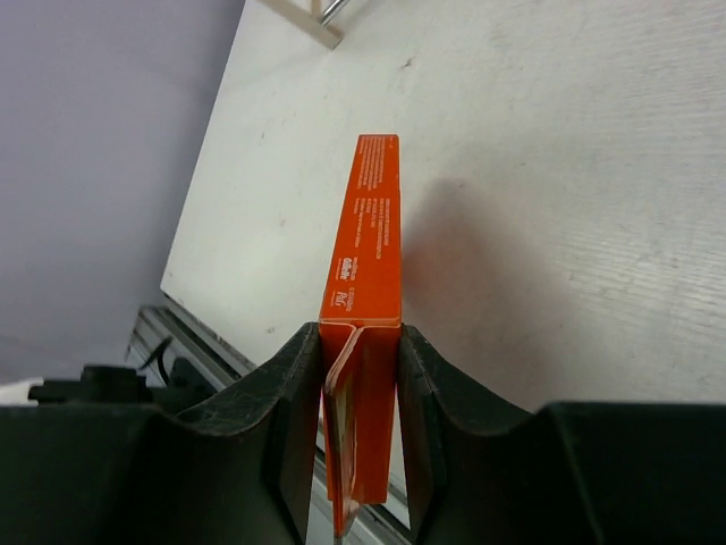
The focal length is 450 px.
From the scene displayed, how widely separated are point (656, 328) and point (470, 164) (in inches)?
5.75

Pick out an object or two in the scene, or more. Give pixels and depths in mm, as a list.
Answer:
- flat orange razor pack (368,256): 157 mm

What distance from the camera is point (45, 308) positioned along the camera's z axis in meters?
0.604

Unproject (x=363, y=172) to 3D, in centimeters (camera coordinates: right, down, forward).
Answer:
(0.1, -4.7, 21.4)

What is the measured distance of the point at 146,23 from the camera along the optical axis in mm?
611

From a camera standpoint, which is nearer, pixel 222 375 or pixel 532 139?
pixel 532 139

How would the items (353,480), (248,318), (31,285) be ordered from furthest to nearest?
(31,285)
(248,318)
(353,480)

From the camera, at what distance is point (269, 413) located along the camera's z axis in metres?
0.073

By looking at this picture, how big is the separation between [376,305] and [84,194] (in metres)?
0.616

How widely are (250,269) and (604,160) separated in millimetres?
348

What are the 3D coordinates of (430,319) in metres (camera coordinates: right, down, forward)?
(0.045, 0.031, 0.286)

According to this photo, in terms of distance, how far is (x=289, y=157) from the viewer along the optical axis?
460 millimetres

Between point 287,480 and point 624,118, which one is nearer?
point 287,480

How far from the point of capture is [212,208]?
0.578 meters

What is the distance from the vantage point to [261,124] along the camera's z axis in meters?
0.526

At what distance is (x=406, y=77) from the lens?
35.3 centimetres

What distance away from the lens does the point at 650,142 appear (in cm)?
21.3

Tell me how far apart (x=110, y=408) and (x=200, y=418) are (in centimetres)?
3.9
